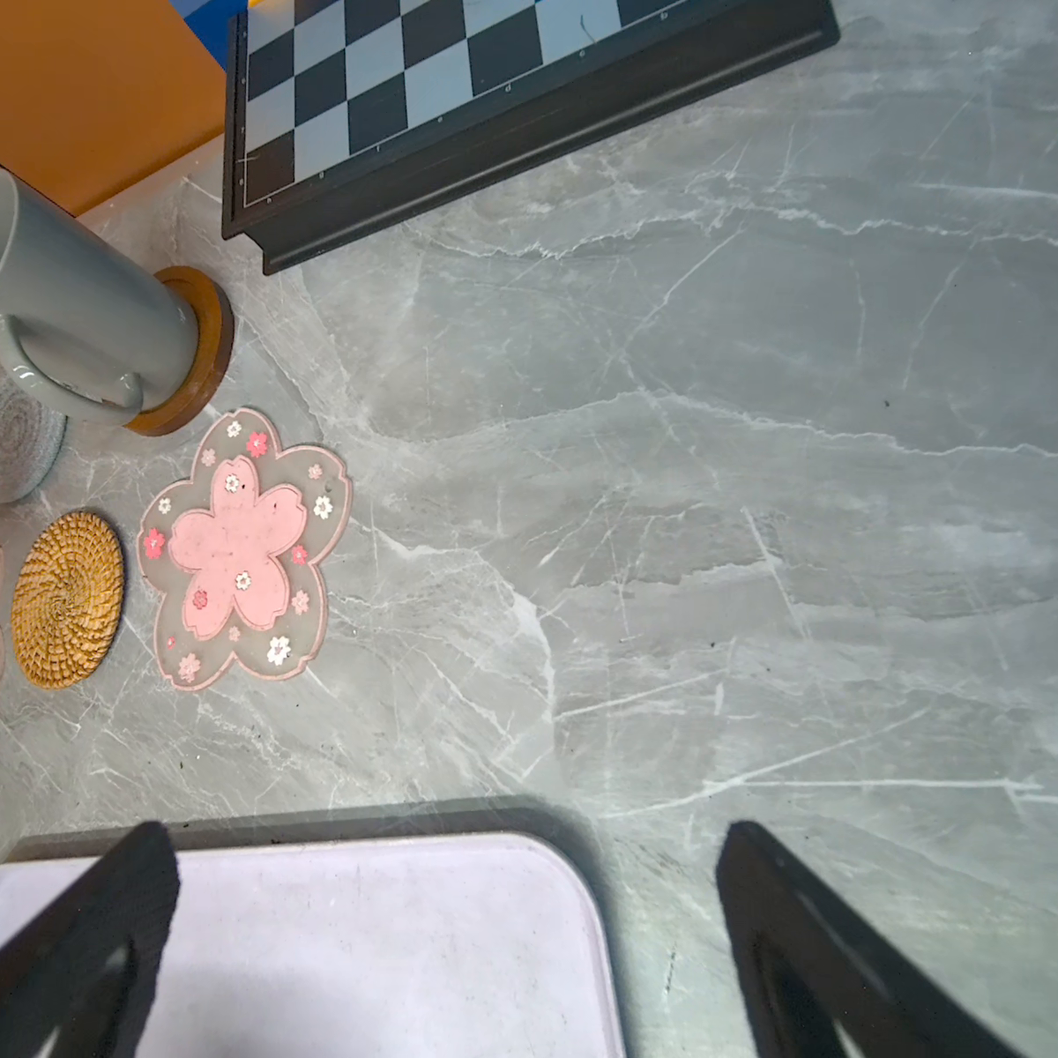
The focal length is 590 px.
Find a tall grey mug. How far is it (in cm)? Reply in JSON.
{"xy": [91, 336], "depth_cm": 31.9}
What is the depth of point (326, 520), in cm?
32.0
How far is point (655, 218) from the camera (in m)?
0.280
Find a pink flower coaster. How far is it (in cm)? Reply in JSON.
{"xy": [238, 534], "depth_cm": 34.3}
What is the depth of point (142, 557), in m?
0.370
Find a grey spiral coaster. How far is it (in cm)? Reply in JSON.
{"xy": [20, 428], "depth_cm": 44.0}
